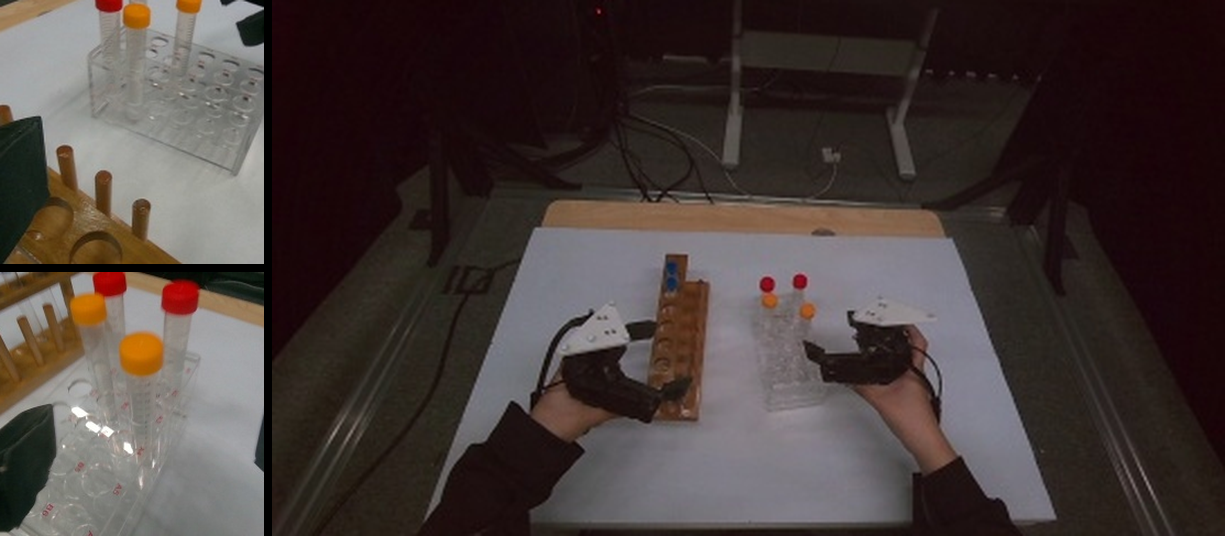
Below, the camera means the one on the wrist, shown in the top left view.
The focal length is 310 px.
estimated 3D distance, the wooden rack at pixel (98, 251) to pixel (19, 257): 5.0cm
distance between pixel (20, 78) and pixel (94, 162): 14.8cm
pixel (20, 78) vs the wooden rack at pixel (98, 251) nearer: the wooden rack at pixel (98, 251)
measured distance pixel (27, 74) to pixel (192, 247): 26.1cm
